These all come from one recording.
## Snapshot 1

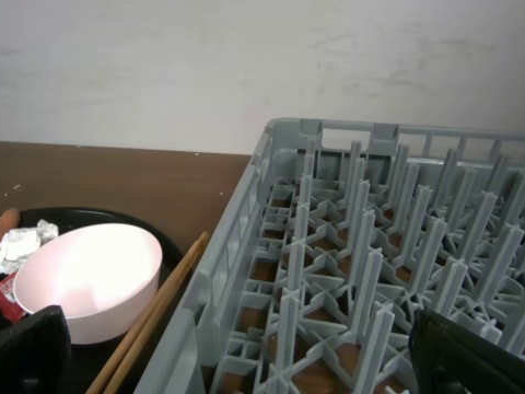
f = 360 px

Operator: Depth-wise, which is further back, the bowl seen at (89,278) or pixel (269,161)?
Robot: pixel (269,161)
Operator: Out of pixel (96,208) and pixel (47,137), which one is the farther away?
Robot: pixel (47,137)
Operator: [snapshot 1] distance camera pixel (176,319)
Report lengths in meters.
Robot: 0.188 m
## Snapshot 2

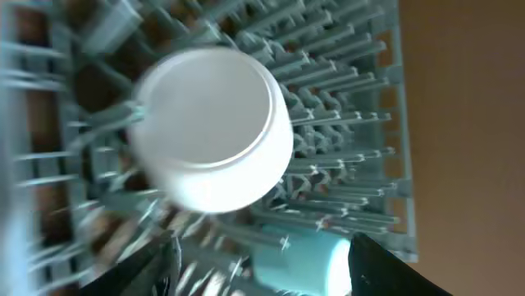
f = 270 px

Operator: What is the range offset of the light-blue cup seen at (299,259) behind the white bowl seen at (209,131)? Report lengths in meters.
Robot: 0.091 m
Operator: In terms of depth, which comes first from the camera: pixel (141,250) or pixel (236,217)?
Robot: pixel (141,250)
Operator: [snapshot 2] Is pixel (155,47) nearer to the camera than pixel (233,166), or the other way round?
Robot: pixel (233,166)
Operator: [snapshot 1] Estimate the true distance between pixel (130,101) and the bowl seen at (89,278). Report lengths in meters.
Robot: 0.387 m
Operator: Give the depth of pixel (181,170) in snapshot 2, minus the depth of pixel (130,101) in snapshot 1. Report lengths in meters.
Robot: -0.473 m
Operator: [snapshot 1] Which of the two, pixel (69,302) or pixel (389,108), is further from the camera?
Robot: pixel (389,108)
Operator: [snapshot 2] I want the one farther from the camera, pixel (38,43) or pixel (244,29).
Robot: pixel (244,29)
